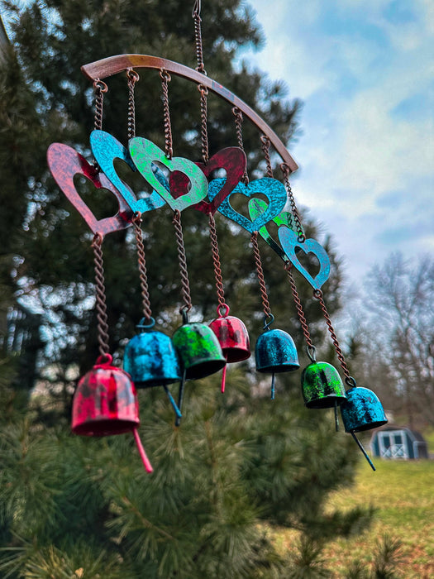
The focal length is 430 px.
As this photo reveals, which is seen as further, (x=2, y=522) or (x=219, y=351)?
(x=2, y=522)

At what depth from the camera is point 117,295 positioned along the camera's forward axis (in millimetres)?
2648

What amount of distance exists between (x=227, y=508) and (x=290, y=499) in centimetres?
105

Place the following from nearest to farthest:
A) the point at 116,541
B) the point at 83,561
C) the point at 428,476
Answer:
1. the point at 83,561
2. the point at 116,541
3. the point at 428,476

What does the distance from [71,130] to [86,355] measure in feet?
4.77

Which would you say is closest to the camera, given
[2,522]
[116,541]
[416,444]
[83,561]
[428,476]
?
[83,561]

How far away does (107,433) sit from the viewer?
764 mm

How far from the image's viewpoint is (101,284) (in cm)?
77

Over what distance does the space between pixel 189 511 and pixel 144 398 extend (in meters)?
0.68

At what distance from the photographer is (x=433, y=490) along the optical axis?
780 cm

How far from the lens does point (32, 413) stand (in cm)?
239

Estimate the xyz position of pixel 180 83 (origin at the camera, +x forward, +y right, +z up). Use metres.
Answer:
(2.74, -0.23, 1.32)

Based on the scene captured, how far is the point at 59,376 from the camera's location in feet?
9.98

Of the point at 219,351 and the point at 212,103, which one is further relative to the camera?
the point at 212,103

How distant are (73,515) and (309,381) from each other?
203 cm

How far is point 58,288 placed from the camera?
2750 millimetres

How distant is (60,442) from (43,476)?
331 millimetres

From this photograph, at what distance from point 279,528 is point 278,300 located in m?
1.71

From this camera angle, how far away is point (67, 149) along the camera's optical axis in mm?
871

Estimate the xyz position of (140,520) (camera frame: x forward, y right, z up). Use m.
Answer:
(1.97, -0.35, -1.06)

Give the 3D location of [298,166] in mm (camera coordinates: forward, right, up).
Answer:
(1521, 287, 435)

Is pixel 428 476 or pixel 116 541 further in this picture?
pixel 428 476

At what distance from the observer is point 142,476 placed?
2.18m
